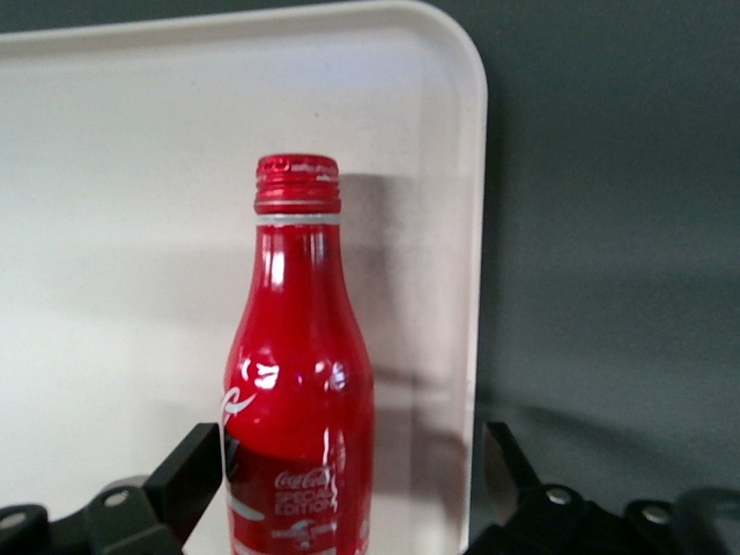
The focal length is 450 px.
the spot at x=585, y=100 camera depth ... 0.159 m.
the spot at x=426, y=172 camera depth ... 0.172 m.
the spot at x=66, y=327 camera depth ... 0.211 m.
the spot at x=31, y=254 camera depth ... 0.211 m.
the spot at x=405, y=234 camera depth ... 0.175 m.
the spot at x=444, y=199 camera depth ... 0.171 m.
